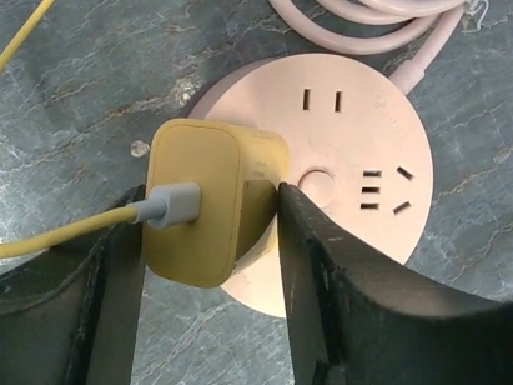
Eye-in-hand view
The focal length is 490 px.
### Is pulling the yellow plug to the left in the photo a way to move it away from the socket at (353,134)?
yes

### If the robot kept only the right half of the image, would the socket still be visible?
yes

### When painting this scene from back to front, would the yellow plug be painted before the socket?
no

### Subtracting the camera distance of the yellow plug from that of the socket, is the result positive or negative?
positive

